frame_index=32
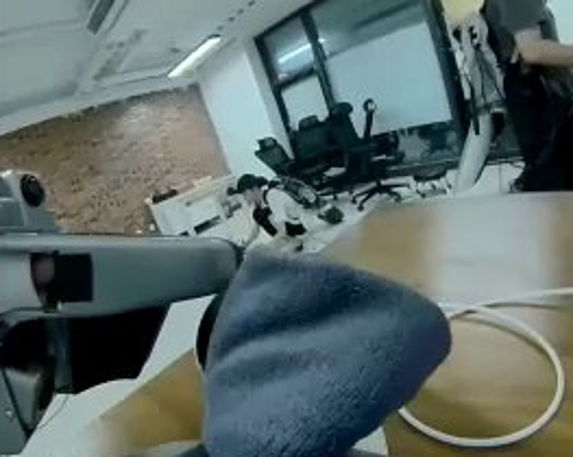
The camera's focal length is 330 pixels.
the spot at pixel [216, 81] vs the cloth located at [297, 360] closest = cloth located at [297, 360]
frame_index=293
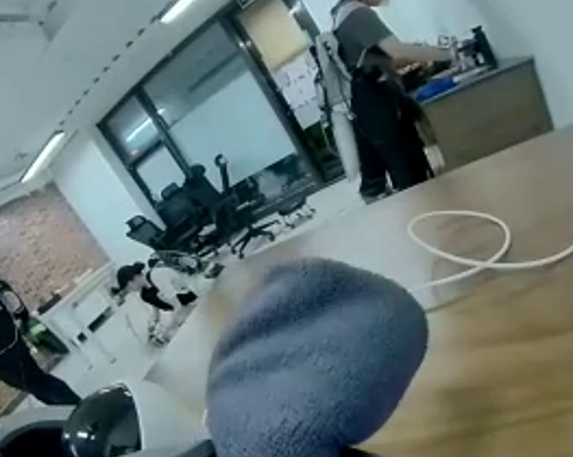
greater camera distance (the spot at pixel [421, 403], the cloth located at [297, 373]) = spot at pixel [421, 403]
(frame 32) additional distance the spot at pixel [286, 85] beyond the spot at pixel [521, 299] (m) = 4.68
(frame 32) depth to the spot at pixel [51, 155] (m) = 3.96
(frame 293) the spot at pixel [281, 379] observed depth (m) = 0.08
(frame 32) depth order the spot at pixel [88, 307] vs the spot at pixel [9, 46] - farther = spot at pixel [9, 46]
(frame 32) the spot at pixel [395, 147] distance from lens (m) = 4.30
